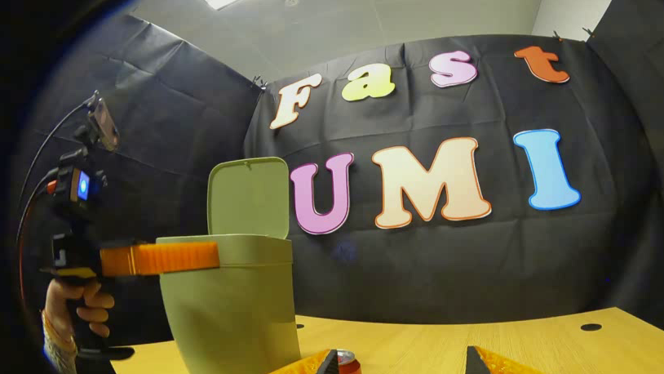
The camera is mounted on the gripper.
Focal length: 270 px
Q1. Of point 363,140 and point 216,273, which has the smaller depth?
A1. point 216,273

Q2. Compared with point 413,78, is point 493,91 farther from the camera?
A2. nope

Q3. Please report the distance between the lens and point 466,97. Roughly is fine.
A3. 806 millimetres

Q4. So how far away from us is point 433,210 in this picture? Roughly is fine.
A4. 739 millimetres

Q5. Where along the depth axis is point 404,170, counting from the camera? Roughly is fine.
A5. 837 millimetres

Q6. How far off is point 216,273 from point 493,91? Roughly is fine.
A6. 997 millimetres

